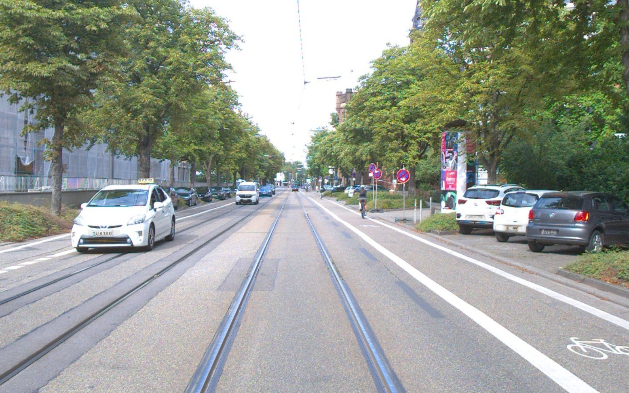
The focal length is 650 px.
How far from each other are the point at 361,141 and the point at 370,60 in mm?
24123

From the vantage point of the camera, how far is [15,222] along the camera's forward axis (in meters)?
18.9

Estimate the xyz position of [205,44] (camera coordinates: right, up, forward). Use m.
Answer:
(-6.06, 8.03, 35.94)

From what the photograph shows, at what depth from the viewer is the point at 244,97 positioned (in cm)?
6623

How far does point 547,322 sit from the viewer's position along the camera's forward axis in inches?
304

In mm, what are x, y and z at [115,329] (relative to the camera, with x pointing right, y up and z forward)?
(-2080, -1330, 6805)

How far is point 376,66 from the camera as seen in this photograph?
4430 centimetres

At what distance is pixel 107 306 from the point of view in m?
8.25

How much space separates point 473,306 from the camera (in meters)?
8.55

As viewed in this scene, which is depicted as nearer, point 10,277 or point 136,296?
point 136,296

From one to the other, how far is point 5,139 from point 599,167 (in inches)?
1493

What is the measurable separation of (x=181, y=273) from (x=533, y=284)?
593 centimetres

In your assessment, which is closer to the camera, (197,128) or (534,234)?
(534,234)

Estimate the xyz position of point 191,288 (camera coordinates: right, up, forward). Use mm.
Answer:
(-1794, -1281, 9474)

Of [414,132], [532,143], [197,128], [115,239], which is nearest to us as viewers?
[115,239]

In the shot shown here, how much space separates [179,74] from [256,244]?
19.8 meters

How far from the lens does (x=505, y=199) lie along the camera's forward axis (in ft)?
63.1

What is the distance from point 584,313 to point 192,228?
55.9ft

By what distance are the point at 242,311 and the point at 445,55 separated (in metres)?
18.6

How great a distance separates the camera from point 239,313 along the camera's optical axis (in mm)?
7828

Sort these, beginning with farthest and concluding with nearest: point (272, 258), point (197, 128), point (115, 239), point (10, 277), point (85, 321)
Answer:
point (197, 128)
point (115, 239)
point (272, 258)
point (10, 277)
point (85, 321)

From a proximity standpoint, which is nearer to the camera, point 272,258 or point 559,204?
point 272,258

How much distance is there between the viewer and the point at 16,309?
25.7 feet
